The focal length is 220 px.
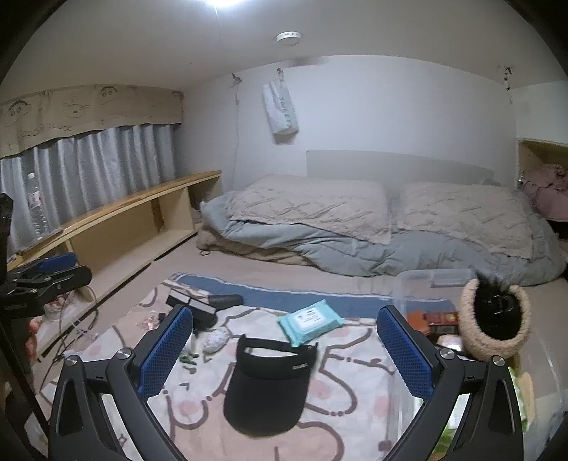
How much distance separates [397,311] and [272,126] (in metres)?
1.143

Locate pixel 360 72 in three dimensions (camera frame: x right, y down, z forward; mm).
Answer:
(393, -906, 846)

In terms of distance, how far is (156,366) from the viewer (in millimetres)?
64

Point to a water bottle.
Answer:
(36, 209)

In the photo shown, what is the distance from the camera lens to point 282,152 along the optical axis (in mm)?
1166

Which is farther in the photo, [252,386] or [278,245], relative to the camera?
[278,245]

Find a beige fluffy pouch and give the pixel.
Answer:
(495, 316)

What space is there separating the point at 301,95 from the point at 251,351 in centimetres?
119.4

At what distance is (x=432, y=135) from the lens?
868 millimetres

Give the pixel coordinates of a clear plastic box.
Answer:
(435, 284)

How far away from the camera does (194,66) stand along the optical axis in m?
0.811

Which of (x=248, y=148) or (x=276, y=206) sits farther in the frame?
(x=248, y=148)

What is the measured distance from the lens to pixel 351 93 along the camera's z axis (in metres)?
0.915

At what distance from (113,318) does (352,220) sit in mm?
901

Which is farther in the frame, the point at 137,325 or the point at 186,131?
the point at 186,131

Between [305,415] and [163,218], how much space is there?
1247 mm

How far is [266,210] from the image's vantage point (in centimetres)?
87.9

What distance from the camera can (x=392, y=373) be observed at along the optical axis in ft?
1.180

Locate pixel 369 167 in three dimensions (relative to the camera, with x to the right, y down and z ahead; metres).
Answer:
(0.438, -0.402, 1.052)

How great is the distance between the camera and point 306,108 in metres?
1.020
